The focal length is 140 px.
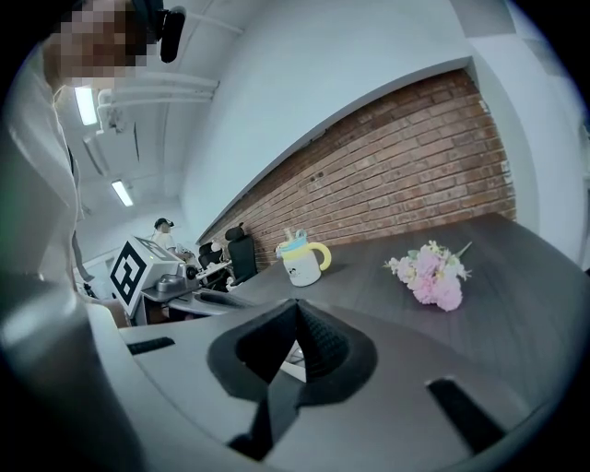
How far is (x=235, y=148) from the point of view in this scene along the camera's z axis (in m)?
1.118

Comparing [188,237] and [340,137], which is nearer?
[340,137]

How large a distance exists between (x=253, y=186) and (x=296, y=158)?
58.0 centimetres

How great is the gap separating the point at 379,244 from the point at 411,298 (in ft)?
1.159

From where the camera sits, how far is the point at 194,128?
61.13 inches

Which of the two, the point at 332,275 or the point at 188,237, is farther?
the point at 188,237

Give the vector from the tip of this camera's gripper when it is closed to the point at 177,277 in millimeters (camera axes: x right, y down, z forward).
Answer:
(-139, 1, 31)

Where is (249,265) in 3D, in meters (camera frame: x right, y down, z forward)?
(-0.499, 0.341, 1.432)

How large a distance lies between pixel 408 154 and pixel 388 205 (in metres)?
0.283

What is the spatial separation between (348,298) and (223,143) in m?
1.674

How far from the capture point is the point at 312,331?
3.16 inches

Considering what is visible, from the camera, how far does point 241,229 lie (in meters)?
1.484

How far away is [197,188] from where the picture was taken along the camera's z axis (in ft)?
6.737

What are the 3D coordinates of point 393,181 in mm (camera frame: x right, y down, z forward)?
(504, -271, 612)

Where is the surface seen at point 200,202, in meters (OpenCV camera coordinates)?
(-1.664, -0.540, 2.127)

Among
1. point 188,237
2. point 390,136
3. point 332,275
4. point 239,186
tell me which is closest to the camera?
point 332,275

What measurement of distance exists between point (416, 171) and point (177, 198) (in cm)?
528.0

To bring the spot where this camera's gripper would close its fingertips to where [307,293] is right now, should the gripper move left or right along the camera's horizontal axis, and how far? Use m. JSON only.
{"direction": "right", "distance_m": 0.044}

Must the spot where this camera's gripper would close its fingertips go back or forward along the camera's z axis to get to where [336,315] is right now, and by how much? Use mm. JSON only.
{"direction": "back", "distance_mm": 30}

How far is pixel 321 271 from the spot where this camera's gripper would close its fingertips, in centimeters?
45.6

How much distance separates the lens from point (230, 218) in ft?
5.980

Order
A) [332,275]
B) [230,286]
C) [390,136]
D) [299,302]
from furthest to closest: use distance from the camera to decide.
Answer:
[230,286], [390,136], [332,275], [299,302]

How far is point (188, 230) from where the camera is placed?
11.811ft

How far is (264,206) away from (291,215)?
33.9 centimetres

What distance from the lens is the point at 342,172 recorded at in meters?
0.769

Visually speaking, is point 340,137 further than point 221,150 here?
No

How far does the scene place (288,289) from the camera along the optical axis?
0.494 m
